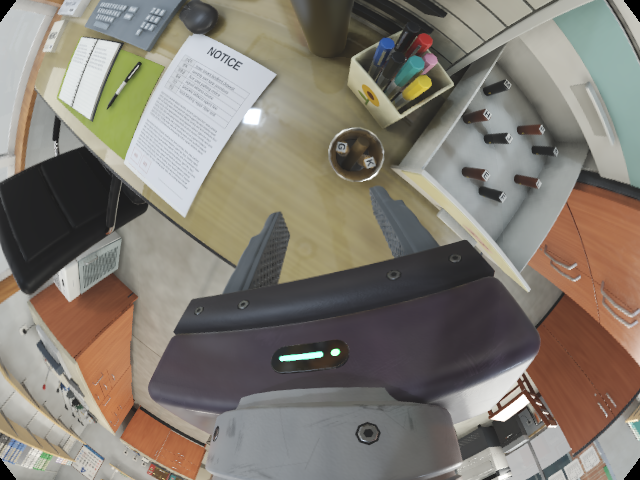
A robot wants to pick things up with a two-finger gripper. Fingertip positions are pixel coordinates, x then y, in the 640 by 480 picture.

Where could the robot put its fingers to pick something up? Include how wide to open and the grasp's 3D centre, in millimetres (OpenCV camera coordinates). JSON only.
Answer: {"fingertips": [[494, 126], [498, 150]], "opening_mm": 39, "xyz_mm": [278, -159, 268]}

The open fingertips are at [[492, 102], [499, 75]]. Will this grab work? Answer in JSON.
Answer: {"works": true}

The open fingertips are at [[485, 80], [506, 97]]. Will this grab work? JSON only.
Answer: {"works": true}

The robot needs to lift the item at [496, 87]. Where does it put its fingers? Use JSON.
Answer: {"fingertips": [[490, 77], [500, 99]]}

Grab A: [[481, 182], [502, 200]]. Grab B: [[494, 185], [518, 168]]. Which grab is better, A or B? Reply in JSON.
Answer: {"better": "A", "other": "finger_hits_object"}

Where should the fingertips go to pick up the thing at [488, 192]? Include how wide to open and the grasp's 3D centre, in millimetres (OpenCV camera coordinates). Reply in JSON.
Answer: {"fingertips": [[488, 204], [493, 182]], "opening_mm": 38, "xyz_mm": [274, -75, 299]}

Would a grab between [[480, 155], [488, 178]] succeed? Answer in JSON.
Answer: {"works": false, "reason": "slips"}

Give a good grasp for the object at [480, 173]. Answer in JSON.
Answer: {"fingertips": [[472, 185], [475, 161]]}

